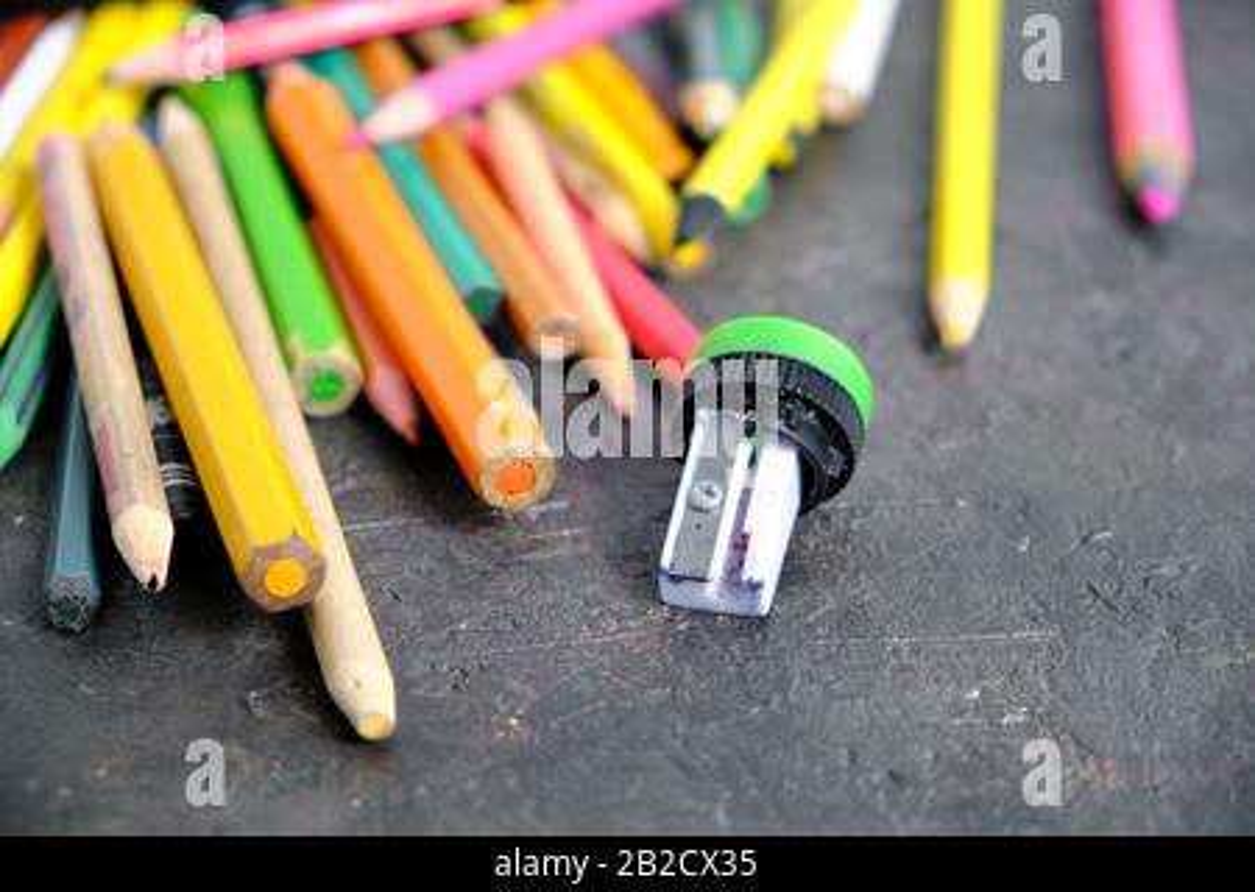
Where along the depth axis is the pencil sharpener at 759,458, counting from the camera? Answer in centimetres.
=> 35.8cm
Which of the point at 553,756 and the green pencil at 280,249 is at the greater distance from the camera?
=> the green pencil at 280,249
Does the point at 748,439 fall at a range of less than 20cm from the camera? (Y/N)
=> N
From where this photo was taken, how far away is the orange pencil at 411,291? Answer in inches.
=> 15.0in
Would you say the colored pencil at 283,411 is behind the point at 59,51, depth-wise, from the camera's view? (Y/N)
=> N
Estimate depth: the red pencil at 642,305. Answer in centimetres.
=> 39.6cm
